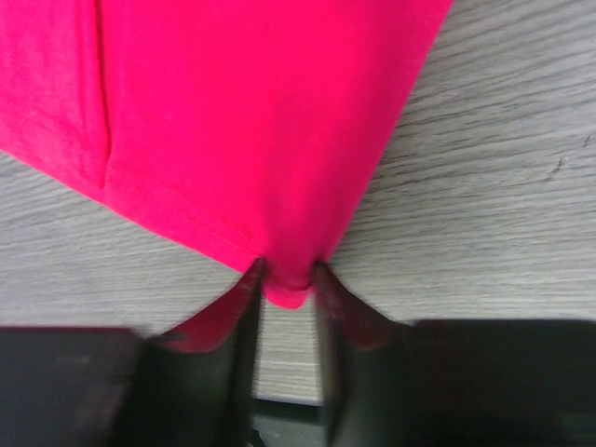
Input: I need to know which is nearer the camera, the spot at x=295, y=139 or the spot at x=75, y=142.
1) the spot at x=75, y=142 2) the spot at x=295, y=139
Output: 2) the spot at x=295, y=139
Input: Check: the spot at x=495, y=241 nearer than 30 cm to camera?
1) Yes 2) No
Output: 1) Yes
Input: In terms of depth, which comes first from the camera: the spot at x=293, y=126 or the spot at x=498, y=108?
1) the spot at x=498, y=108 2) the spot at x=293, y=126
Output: 1) the spot at x=498, y=108
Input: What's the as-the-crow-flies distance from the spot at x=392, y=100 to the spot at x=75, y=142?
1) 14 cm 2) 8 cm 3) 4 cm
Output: 1) 14 cm
